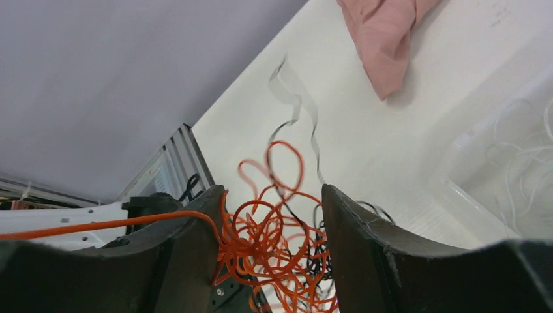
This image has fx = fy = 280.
### Along the gripper's pointing direction, would the pink cloth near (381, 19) lie beyond a 20 cm advance?
Yep

### Does reaching the pink cloth mean moving the hand left or right?
Right

